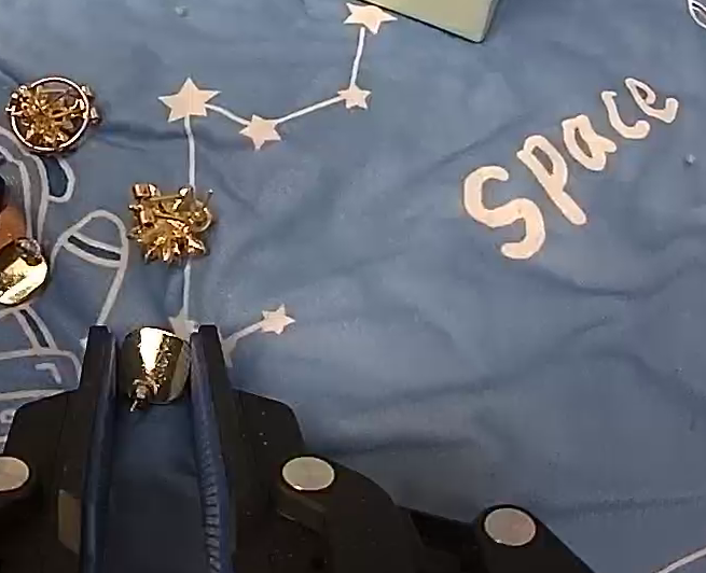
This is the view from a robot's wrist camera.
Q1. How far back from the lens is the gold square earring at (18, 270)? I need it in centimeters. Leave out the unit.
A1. 12.1

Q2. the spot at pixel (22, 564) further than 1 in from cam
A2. Yes

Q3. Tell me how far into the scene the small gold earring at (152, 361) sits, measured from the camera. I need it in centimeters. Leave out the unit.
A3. 11.5

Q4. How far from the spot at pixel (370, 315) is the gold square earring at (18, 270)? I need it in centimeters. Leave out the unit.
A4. 7.1

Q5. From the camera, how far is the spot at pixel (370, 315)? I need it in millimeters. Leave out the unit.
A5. 129

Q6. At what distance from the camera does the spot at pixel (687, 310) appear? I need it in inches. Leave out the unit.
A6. 5.4

